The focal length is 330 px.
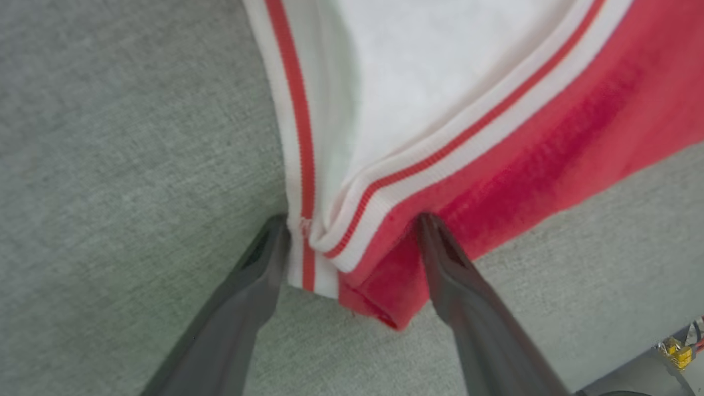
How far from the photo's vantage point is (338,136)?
0.080 meters

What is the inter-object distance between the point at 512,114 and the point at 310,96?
0.173ft

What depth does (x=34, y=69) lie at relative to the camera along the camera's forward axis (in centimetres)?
6.4

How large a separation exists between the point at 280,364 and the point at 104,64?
98mm

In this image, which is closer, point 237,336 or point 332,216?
point 237,336

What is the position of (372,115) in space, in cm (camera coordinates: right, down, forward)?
(0.5, -2.0, 7.8)

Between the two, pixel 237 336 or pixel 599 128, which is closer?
pixel 237 336

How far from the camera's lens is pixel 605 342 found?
148mm

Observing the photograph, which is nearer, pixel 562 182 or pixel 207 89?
pixel 207 89

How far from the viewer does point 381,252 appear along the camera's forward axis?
95mm

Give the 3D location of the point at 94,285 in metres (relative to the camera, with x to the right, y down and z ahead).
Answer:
(-0.069, 0.023, 0.083)

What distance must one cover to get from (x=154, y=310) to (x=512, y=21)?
4.74 inches

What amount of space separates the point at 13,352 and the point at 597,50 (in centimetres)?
18.1

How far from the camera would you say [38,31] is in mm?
62

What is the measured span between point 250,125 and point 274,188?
0.017 m

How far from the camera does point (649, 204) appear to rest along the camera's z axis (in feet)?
0.373

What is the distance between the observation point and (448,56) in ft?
0.257

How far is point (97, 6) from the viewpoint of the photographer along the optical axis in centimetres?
6.2

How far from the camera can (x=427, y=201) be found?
0.093 metres

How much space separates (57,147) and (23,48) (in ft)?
0.069

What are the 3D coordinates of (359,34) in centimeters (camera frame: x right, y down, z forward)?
(0.2, -3.6, 7.1)
